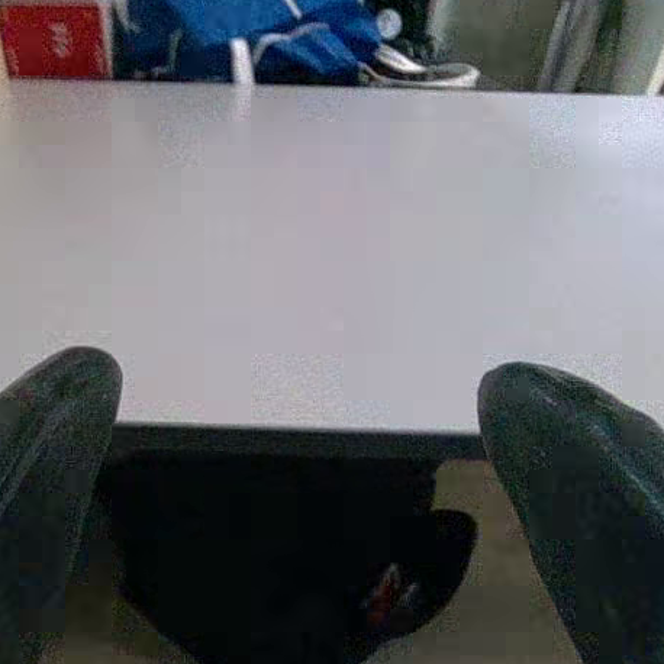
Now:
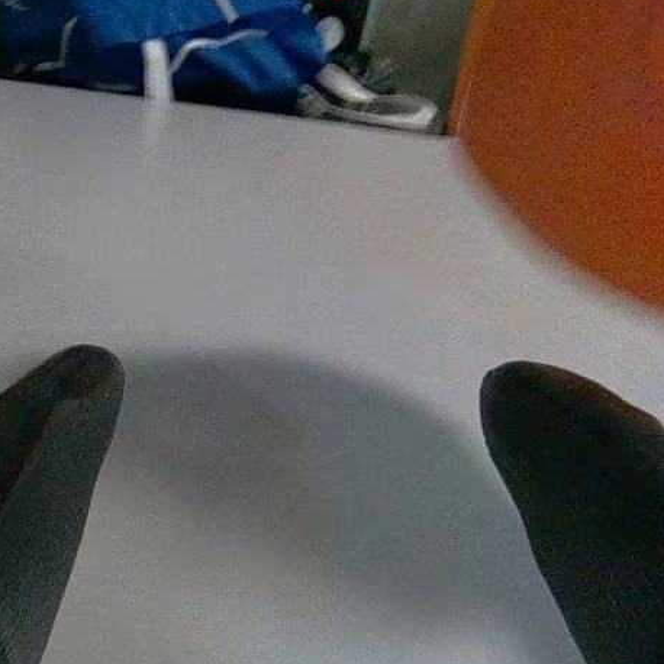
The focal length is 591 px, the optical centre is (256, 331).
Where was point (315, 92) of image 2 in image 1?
[372, 68]
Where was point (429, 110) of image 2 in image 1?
[473, 73]
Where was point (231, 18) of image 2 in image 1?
[298, 15]
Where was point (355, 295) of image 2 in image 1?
[366, 180]
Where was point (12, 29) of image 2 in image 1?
[133, 46]
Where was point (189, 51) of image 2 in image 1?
[266, 45]
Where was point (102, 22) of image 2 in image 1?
[198, 29]
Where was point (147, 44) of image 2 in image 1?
[232, 42]
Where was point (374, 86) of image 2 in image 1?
[429, 61]
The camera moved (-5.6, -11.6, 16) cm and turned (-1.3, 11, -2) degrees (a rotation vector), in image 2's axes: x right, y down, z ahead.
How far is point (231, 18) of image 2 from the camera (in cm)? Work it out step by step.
Same point in image 1: (298, 15)
Lens distortion: small
With the camera's turn undone = (298, 15) rotated by (1.3, -11, 2) degrees = (195, -4)
Disparity in x = 195 - 231 = -36 px
Pixels from centre = 195 - 256 = -61 px
Depth = (focal length × move right - pixels from centre × move ahead) / disparity = (591 × (-5.6) - (-61) × 16) / (-36) = (-3309.6 - (-976)) / (-36) = -2333.6 / (-36) = 64.8 cm
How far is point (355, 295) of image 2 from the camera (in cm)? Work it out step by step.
Same point in image 1: (366, 180)
Lens distortion: small
With the camera's turn undone = (366, 180) rotated by (1.3, -11, 2) degrees = (257, 170)
Disparity in y = 170 - 295 = -125 px
Pixels from centre = 170 - 331 = -161 px
Depth = (focal length × move down - pixels from centre × move ahead) / disparity = (591 × (-11.6) - (-161) × 16) / (-125) = (-6855.6 - (-2576)) / (-125) = -4279.6 / (-125) = 34.2 cm
